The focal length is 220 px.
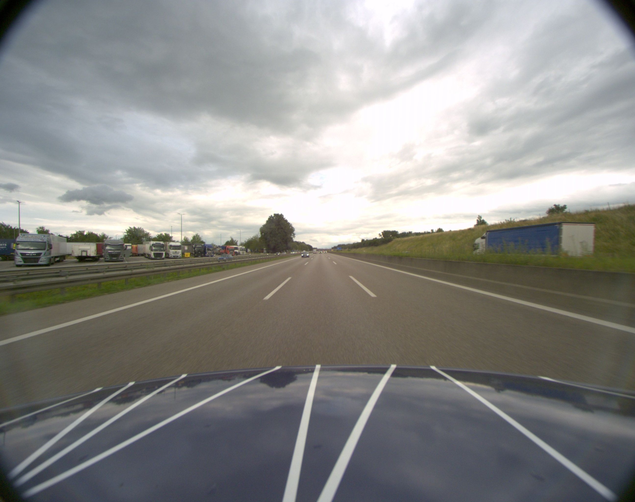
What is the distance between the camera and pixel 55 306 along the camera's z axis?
24.4 ft

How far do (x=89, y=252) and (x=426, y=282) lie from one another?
47441 mm

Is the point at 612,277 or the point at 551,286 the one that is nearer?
the point at 612,277

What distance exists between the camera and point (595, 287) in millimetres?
4941

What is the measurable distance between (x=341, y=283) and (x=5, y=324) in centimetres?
1061

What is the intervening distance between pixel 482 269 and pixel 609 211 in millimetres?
46780

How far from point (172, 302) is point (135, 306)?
1.07 metres

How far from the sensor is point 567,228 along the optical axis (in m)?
17.2

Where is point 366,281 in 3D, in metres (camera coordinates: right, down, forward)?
(2.47, 1.44, 11.50)

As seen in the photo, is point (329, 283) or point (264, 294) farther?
point (329, 283)

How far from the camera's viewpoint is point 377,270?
17.1 meters

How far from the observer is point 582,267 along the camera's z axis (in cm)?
575

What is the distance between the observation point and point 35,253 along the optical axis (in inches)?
1030

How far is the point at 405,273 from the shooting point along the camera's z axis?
48.5ft

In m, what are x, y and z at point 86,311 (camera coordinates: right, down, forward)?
(-7.12, 1.77, 6.84)

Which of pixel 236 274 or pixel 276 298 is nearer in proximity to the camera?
pixel 276 298

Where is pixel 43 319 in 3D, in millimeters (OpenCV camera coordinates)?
(-7542, 1801, 6121)

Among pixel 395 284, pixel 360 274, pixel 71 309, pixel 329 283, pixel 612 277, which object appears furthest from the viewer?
pixel 360 274

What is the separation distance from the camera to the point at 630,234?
15554 mm

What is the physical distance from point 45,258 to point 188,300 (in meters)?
33.5

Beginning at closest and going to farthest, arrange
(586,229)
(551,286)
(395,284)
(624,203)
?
(551,286)
(395,284)
(586,229)
(624,203)

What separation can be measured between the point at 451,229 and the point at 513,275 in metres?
82.7

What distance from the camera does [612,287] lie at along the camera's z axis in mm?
4663
